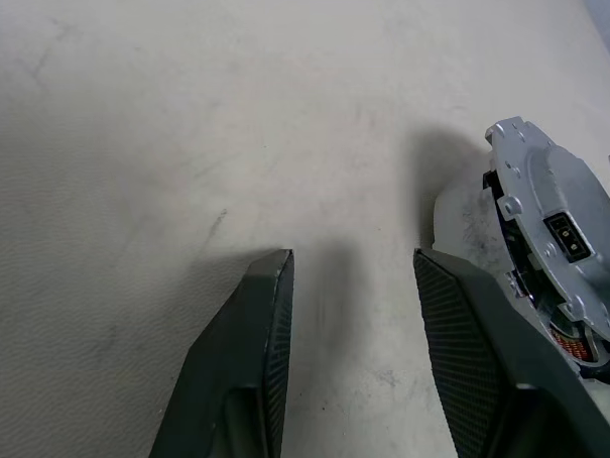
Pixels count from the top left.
Distance of pixel (155,107) relative to the copper-wound housing at (579,344)? Round it.
0.13 meters

Am I right that pixel (155,107) is closer to the camera than pixel (51,267), or not? Answer yes or no.
No

Can you see whether the copper-wound housing at (579,344) or pixel (225,258) is farther from the camera?
The copper-wound housing at (579,344)

Depth reading at pixel (89,5)? Round it.
0.10 meters

what is distance between pixel (111,64) and pixel (246,318)
Round it.
0.07 meters

Please tell me whether pixel (246,318) or pixel (345,356) is farther from the camera.
Pixel (345,356)

What's the camera depth reading for pixel (111,64)? Round it.
0.10 meters

